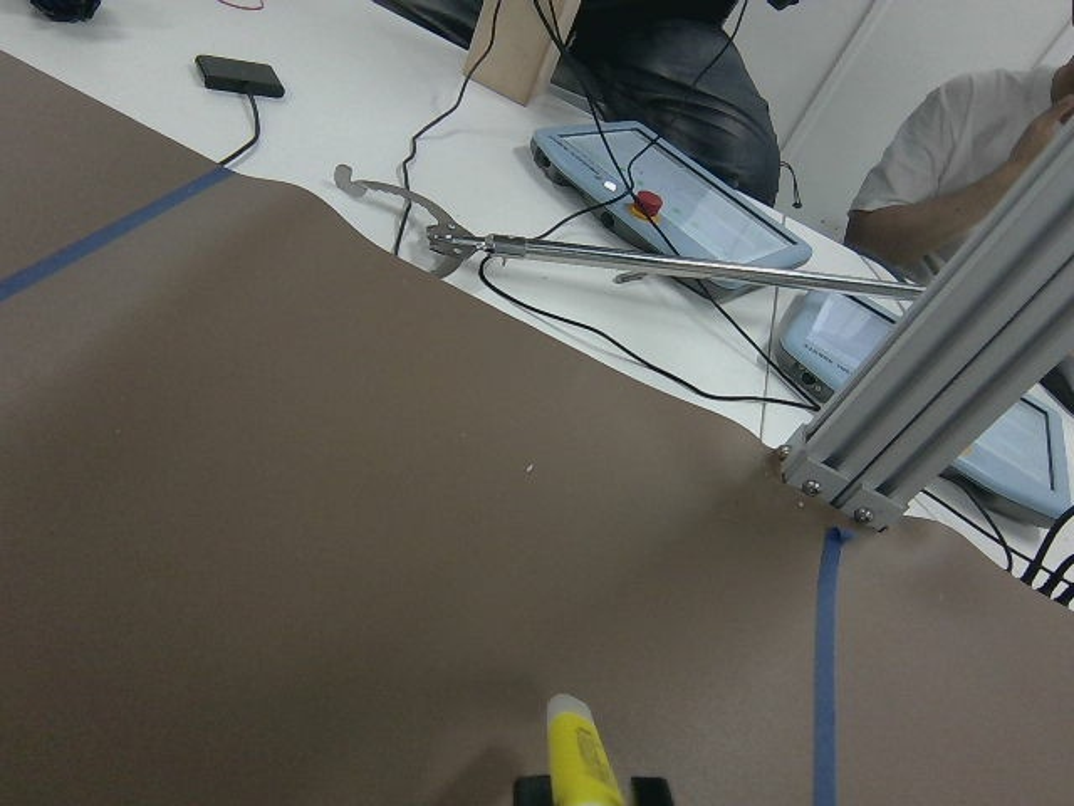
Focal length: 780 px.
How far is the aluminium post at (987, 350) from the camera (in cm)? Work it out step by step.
True size ≈ 6.6 cm
Edge pixels: (923, 295), (1031, 388)
Size in pixels = √((1031 − 923)² + (388 − 295)²) = 143 px
Depth = focal length × true size ÷ size in pixels = 780 × 6.6 ÷ 143 = 36.0 cm
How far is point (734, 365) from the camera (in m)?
0.735
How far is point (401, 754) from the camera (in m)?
0.258
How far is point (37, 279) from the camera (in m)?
0.345
